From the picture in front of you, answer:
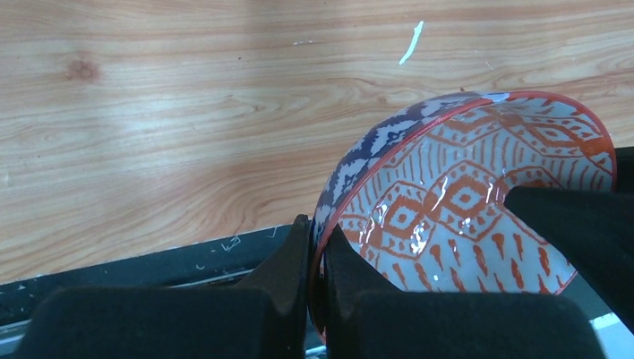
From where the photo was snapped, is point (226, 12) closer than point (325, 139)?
Yes

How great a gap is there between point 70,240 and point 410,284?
0.200 m

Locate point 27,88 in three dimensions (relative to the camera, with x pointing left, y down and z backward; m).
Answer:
(0.161, -0.051, -0.213)

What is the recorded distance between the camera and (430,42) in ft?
0.886

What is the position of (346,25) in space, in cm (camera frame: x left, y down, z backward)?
(-1.9, -10.1, -25.3)

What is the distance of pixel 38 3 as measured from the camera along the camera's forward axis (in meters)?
0.208

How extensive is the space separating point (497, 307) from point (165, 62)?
9.32 inches

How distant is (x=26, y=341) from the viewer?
0.032 m

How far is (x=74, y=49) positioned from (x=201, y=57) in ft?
0.227

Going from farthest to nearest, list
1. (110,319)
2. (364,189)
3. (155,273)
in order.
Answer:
(155,273), (364,189), (110,319)

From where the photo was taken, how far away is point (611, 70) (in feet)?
1.031

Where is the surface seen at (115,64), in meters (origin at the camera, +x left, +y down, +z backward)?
(0.117, -0.066, -0.223)

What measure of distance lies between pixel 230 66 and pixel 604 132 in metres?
0.194

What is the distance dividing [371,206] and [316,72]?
0.404ft

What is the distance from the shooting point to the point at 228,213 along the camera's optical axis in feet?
0.832

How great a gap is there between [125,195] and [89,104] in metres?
0.057

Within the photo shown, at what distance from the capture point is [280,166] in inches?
10.12

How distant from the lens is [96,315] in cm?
3.3

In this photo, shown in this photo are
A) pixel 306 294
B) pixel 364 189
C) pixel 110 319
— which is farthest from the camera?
pixel 364 189

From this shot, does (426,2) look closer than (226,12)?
No

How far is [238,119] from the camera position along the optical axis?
0.805ft

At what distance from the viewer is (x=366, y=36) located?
0.258 meters

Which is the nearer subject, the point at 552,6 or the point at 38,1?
the point at 38,1
